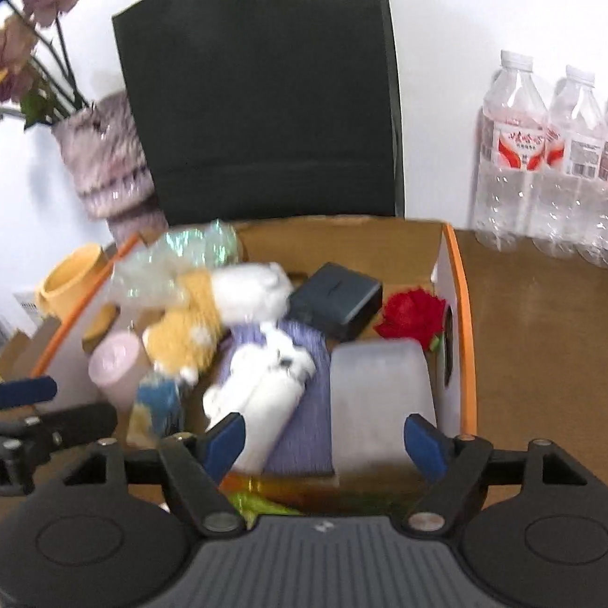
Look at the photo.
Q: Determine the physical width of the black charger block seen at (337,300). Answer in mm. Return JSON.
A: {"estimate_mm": 63}
